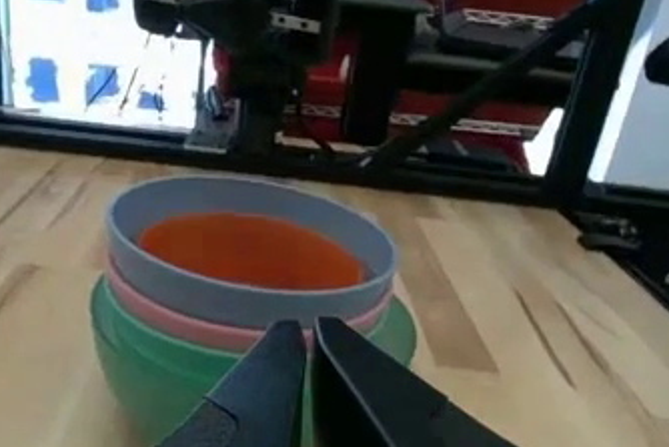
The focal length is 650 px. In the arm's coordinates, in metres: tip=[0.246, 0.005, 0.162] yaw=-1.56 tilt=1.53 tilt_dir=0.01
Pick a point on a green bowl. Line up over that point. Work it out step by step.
Green bowl: at (165, 369)
Going straight down, the gripper lands: below the picture
Error right in the picture ≈ -0.035 m
Error up in the picture ≈ 0.125 m
Picture right, in the arm's axes = (cos(yaw), sin(yaw)) = (cos(-1.56), sin(-1.56)) = (0.011, -1.000)
Picture up, in the arm's axes = (-sin(yaw), cos(yaw)) = (1.000, 0.011)
Move = error right · picture right + error up · picture up = -0.035 · (0.011, -1.000) + 0.125 · (1.000, 0.011) = (0.125, 0.036) m
New position = tip + move = (0.246, 0.005) + (0.125, 0.036) = (0.371, 0.041) m
Length of the move = √(0.125² + 0.036²) = 0.130 m
Lined up before moving (within 0.02 m)? 0.130 ≥ 0.02, so no
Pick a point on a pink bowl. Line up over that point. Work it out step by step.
Pink bowl: at (215, 335)
Going straight down, the gripper lands: below the picture
Error right in the picture ≈ -0.016 m
Error up in the picture ≈ 0.121 m
Picture right, in the arm's axes = (cos(yaw), sin(yaw)) = (cos(-1.56), sin(-1.56)) = (0.011, -1.000)
Picture up, in the arm's axes = (-sin(yaw), cos(yaw)) = (1.000, 0.011)
Move = error right · picture right + error up · picture up = -0.016 · (0.011, -1.000) + 0.121 · (1.000, 0.011) = (0.121, 0.017) m
New position = tip + move = (0.246, 0.005) + (0.121, 0.017) = (0.367, 0.022) m
Length of the move = √(0.121² + 0.017²) = 0.122 m
Lined up before moving (within 0.02 m)? 0.122 ≥ 0.02, so no
